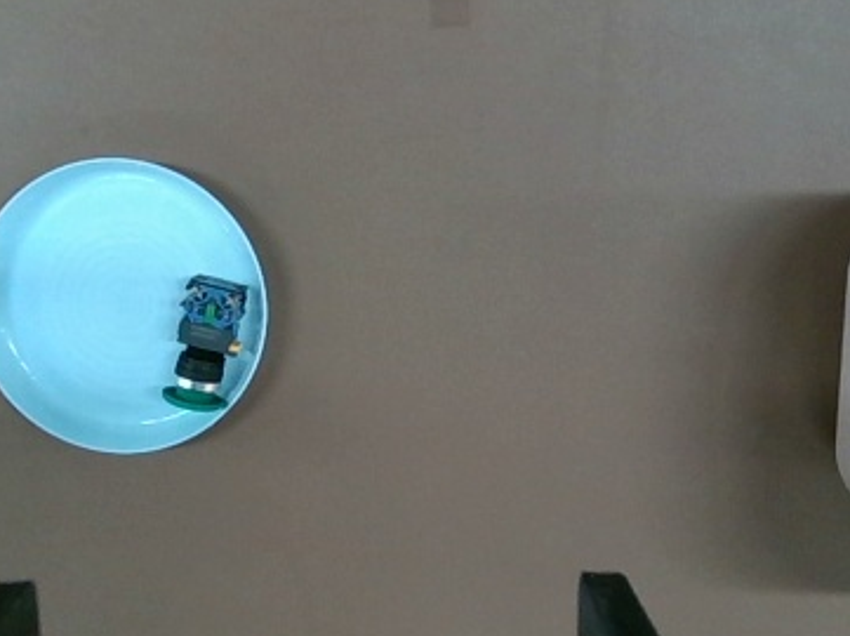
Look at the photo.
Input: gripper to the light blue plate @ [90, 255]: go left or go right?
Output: Left.
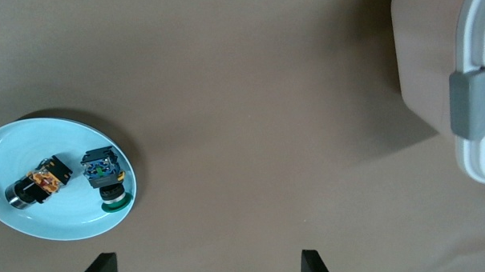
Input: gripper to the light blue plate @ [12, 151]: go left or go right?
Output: Left.
